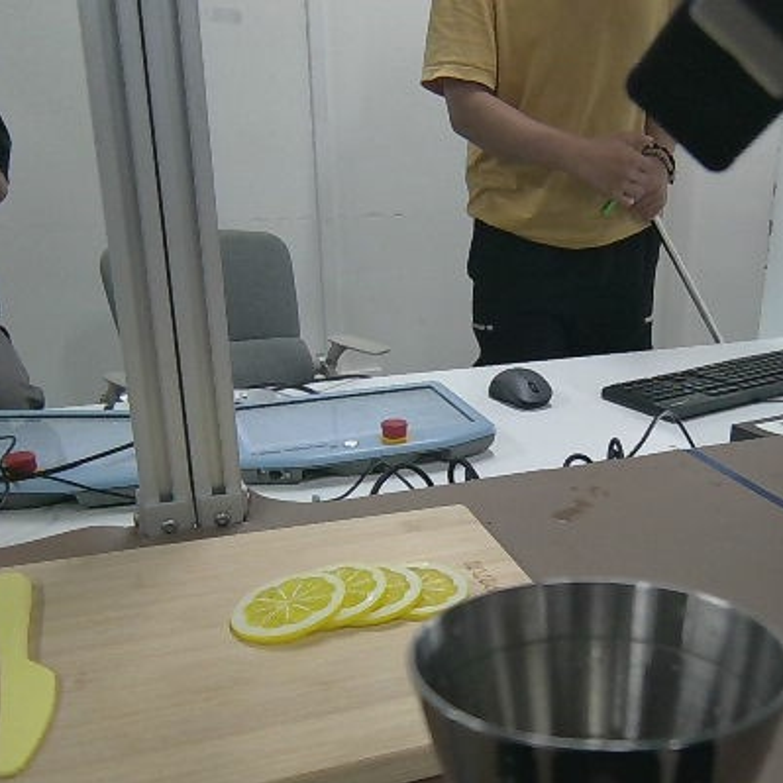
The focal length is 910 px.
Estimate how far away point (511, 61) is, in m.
1.38
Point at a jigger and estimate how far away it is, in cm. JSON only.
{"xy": [605, 715], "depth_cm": 14.4}
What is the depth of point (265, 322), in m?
2.12
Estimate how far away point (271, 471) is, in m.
0.95
